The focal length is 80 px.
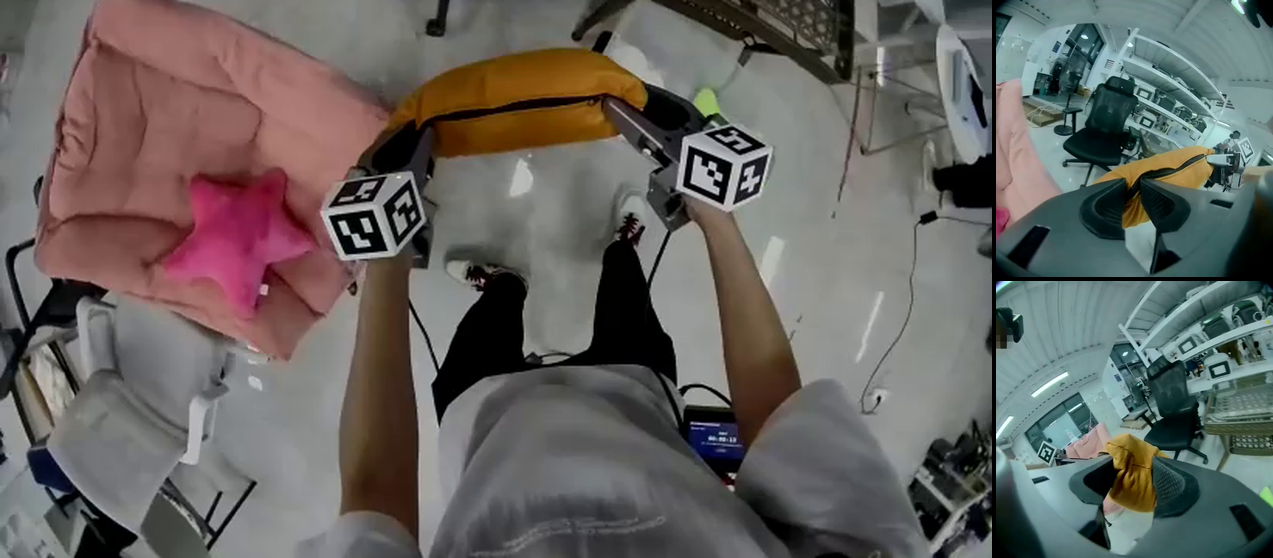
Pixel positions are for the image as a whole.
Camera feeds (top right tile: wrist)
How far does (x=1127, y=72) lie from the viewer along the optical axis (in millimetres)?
1225

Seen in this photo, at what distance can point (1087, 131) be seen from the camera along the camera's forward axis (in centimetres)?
81.4

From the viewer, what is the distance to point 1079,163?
90.6 cm

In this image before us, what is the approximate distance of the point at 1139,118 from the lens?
1229mm

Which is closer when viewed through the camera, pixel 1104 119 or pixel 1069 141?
pixel 1069 141

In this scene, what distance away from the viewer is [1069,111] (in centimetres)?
50.4

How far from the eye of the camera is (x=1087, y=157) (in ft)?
1.804

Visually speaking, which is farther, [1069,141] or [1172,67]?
[1172,67]

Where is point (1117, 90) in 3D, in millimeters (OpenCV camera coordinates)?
(-188, -555, 850)

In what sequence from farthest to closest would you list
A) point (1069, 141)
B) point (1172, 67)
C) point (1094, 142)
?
1. point (1172, 67)
2. point (1094, 142)
3. point (1069, 141)

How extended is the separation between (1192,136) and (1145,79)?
1333 mm

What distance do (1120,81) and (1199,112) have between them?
1665mm

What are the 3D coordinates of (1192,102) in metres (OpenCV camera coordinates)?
(0.993, -0.614, 1.159)

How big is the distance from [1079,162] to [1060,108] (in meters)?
1.610

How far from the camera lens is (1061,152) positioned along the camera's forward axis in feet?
2.913

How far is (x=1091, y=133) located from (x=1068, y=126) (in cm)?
105.2

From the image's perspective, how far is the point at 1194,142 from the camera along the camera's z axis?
1368mm

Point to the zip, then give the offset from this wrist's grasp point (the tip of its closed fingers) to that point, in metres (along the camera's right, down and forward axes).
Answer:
(1133, 188), offset (-0.005, 0.013, -0.011)
